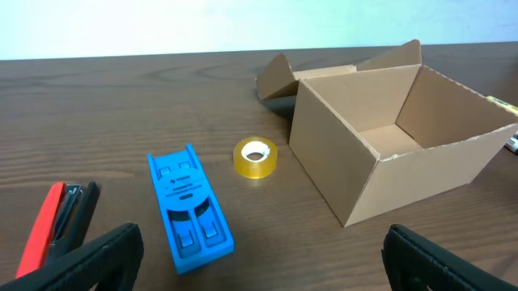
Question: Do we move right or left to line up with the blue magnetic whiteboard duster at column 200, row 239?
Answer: Left.

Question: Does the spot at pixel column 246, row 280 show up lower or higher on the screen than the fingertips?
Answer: Lower.

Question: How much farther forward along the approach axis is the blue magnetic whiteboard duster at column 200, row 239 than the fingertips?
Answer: Around 99 mm.

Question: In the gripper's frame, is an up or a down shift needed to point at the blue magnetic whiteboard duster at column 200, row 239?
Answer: Down.

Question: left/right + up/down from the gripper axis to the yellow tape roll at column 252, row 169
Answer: Left by 9 mm and down by 88 mm.

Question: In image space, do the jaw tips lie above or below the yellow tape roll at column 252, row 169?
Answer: Below.

